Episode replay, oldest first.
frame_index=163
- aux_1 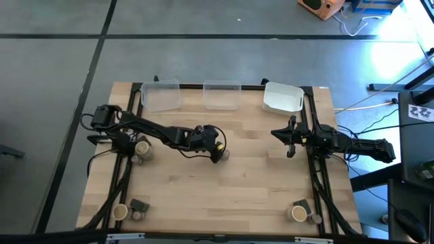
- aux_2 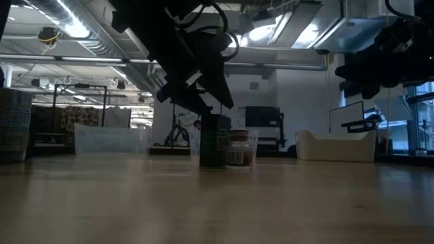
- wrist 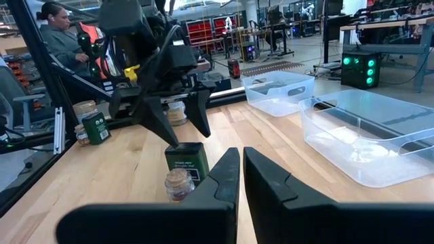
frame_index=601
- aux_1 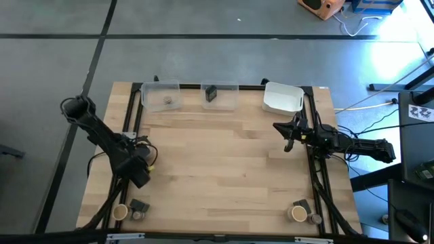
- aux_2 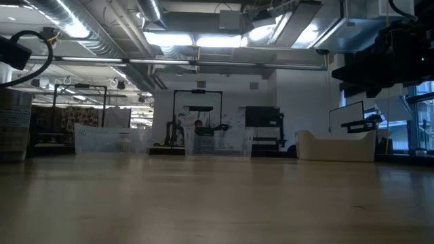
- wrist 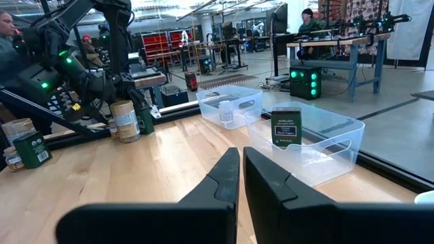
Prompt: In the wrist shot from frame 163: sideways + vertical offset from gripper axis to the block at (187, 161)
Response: left by 2 inches, down by 4 inches

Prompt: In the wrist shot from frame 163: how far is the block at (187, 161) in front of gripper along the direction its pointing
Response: 7 inches

